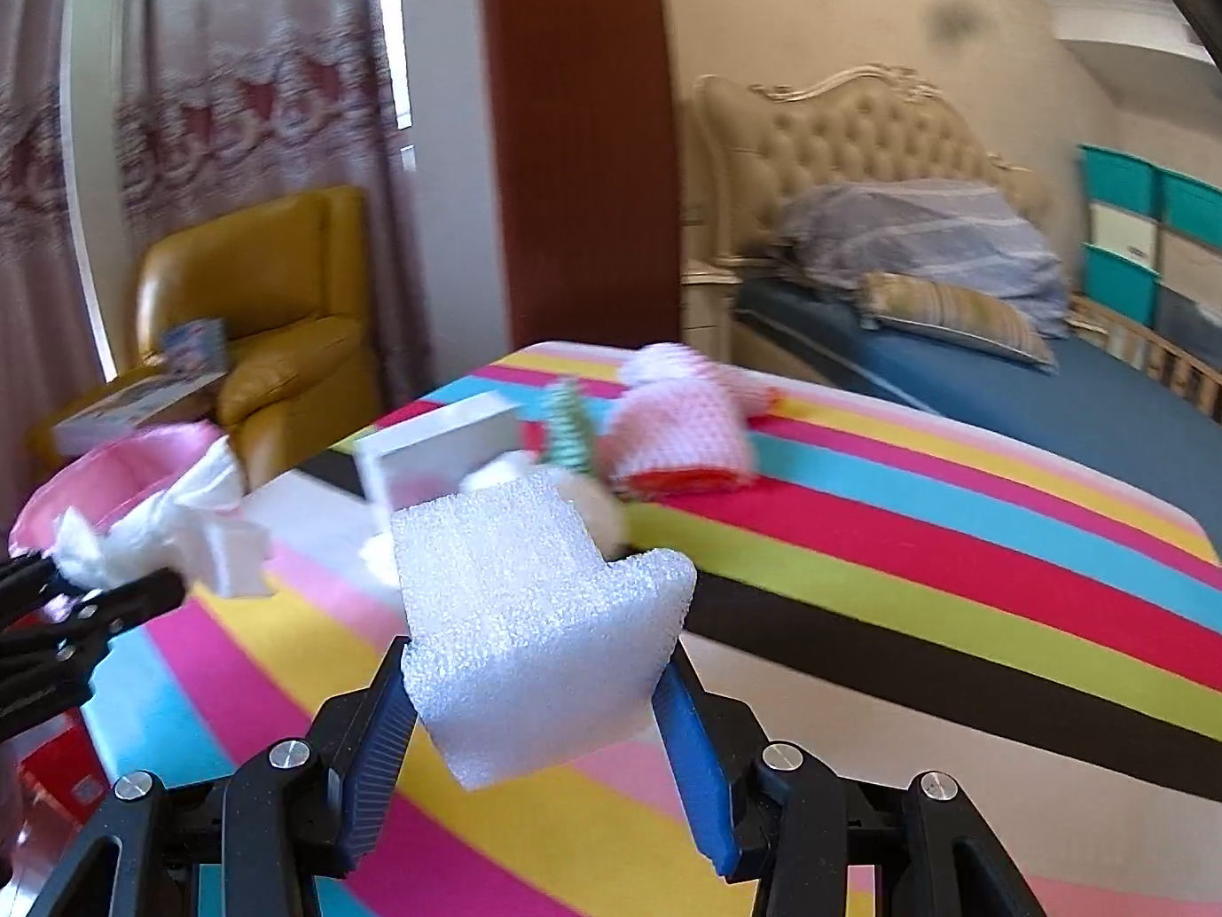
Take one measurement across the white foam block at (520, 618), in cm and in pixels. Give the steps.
Physical span ≈ 5.7 cm
Edges: (403, 671), (671, 550)
Span in pixels = √((671 − 403)² + (671 − 550)²) = 294 px
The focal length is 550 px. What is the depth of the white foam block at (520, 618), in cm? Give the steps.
Distance from the camera = focal length × physical span ÷ span in pixels = 550 × 5.7 ÷ 294 = 10.7 cm
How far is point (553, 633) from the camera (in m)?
0.100
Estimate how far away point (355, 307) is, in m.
1.483
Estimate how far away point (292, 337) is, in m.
1.159
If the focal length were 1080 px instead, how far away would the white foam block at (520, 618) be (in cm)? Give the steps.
Distance from the camera = focal length × physical span ÷ span in pixels = 1080 × 5.7 ÷ 294 = 20.9 cm
